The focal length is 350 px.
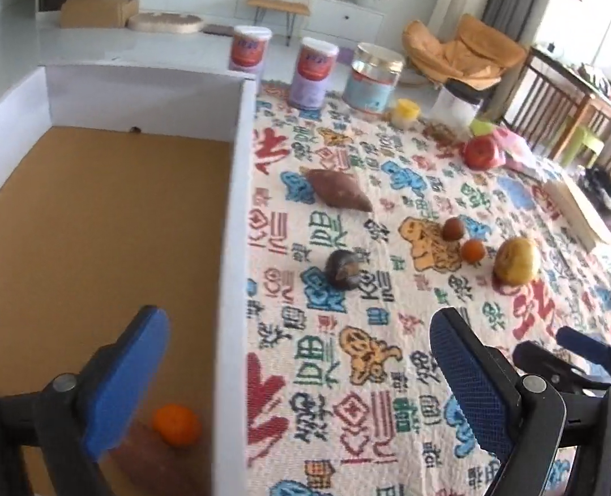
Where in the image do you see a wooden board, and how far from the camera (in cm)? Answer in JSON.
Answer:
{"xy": [580, 206], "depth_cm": 55.4}

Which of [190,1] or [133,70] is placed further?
[190,1]

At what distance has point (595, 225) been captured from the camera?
535 millimetres

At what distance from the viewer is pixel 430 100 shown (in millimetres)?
2081

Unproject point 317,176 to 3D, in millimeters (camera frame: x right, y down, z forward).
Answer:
(14, -84, 406)

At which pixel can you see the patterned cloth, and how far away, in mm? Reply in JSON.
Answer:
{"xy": [359, 404], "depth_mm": 272}

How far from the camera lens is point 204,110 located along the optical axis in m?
0.41

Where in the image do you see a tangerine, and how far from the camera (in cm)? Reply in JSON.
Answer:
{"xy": [176, 425], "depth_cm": 20.3}

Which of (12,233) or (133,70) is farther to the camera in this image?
(133,70)

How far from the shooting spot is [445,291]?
14.81 inches

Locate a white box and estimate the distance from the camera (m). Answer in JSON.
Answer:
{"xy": [240, 189], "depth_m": 0.257}

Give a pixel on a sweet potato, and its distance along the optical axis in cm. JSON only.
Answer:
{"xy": [163, 467], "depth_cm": 19.7}

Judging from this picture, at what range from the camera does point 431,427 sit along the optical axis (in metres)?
0.27

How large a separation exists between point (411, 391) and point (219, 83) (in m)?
0.40

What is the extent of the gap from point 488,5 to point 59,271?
3.10 metres

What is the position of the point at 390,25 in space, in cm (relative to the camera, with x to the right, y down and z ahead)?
(74.3, -187.1, 247.5)

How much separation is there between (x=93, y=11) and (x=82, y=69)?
2.55m

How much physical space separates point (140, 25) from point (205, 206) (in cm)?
252.7

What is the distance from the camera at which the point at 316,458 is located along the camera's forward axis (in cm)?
23.4

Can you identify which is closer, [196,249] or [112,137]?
[196,249]

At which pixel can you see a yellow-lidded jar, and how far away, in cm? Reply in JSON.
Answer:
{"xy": [405, 111], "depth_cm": 59.5}

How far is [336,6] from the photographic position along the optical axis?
2.26 metres

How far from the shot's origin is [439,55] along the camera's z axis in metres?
1.95
